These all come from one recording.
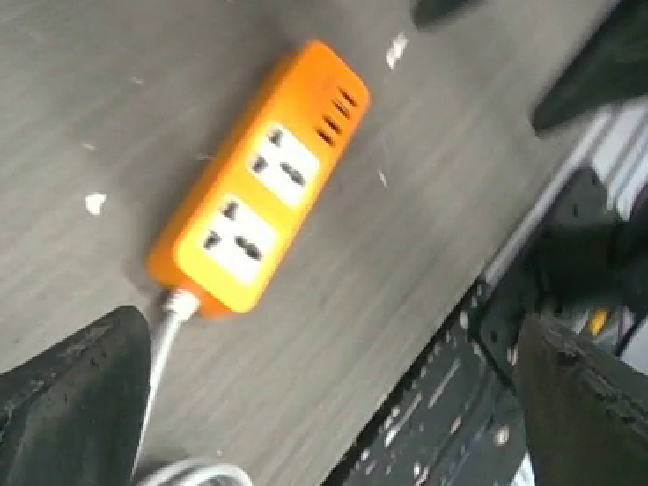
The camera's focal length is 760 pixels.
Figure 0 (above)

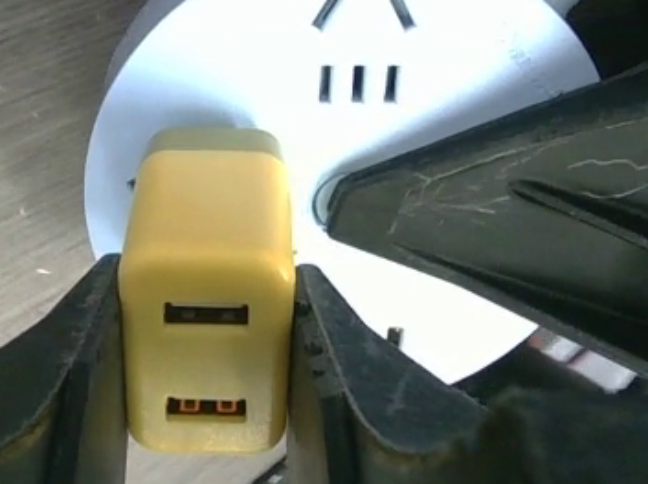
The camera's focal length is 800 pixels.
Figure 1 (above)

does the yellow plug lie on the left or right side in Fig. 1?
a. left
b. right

a

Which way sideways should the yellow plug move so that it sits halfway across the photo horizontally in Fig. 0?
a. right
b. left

a

